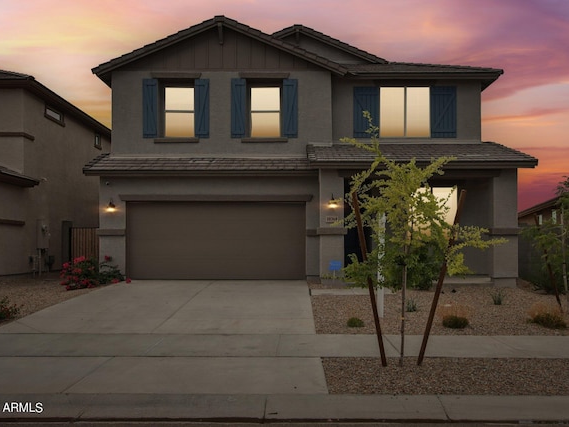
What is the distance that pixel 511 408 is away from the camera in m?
6.17

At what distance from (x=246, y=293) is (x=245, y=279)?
282 centimetres

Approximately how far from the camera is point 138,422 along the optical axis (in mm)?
5961

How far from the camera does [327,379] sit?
7197mm

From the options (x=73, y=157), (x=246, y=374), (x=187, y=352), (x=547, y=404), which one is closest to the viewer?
(x=547, y=404)

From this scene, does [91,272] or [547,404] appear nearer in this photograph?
[547,404]

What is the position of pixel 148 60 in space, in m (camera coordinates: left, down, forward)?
(4.51, -5.08, 18.21)

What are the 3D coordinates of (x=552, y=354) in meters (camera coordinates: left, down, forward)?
(-4.23, 2.23, 8.59)

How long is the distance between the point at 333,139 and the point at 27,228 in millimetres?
11483

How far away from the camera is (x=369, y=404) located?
627 centimetres

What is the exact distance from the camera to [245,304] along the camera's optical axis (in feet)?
43.6

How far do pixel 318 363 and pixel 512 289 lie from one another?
10070mm

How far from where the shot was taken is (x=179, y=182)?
58.0 ft

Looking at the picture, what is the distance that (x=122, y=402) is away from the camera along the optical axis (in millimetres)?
6418

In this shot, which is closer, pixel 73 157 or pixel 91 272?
pixel 91 272

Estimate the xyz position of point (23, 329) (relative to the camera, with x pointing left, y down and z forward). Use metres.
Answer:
(5.05, 2.25, 10.65)

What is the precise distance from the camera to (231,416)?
600 cm

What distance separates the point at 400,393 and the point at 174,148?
13.4m

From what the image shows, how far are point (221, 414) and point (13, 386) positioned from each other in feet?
9.72

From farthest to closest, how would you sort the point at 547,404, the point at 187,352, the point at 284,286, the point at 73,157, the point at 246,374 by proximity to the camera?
the point at 73,157, the point at 284,286, the point at 187,352, the point at 246,374, the point at 547,404

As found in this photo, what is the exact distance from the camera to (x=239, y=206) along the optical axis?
58.6ft

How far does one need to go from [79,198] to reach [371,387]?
20.5 metres

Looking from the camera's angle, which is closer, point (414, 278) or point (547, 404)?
point (547, 404)
